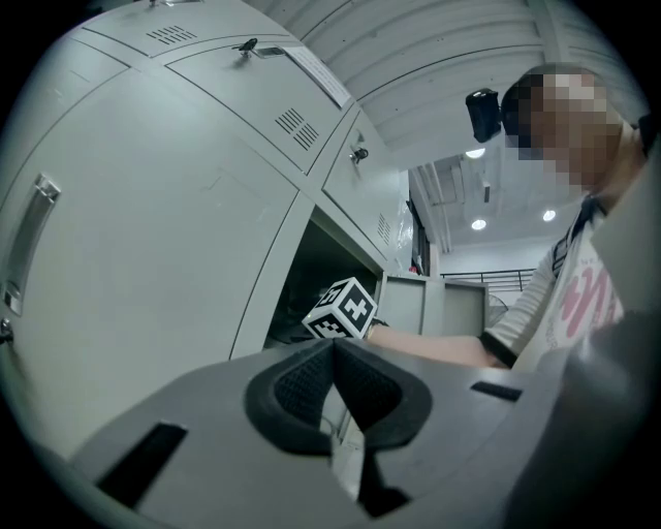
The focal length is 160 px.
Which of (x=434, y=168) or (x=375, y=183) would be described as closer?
(x=375, y=183)

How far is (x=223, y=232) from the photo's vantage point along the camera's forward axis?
0.407 ft

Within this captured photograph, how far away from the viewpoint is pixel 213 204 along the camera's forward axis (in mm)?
117

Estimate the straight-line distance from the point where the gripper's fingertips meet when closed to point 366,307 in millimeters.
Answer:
122

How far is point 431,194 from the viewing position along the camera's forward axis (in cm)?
397.7

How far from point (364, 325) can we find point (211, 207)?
227 mm

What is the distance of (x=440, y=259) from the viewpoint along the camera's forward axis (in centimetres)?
591.5

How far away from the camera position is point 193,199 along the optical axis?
10.4 centimetres

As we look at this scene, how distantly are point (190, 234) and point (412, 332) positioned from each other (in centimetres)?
38.9

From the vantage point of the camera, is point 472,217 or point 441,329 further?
point 472,217

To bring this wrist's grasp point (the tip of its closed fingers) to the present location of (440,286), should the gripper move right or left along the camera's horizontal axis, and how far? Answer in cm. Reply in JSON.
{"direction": "right", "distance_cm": 23.7}

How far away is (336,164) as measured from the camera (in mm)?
253

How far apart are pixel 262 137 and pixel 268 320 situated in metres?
0.216

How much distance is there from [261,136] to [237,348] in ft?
0.783

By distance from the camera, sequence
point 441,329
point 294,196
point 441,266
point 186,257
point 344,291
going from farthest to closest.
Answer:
point 441,266, point 441,329, point 344,291, point 294,196, point 186,257

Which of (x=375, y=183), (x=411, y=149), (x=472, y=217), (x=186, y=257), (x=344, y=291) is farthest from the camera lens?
(x=472, y=217)

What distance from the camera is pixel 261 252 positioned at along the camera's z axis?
0.151 m

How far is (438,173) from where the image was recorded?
3.545 metres

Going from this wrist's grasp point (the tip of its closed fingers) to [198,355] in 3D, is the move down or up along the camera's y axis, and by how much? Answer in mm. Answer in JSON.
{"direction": "down", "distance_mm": 25}

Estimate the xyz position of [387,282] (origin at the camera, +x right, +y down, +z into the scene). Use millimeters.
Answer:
(137, 45, 364)

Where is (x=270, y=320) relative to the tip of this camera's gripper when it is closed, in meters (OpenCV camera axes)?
(-0.072, 0.006, 0.041)

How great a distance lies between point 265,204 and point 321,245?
0.607ft

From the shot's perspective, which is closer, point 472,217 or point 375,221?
point 375,221

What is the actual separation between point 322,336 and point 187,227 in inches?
8.25

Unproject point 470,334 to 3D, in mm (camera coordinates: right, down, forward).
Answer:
(296, 150, 250)

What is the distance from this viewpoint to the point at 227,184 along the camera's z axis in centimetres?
12.6

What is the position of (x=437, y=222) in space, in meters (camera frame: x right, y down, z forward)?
(3.741, -1.457, 4.796)
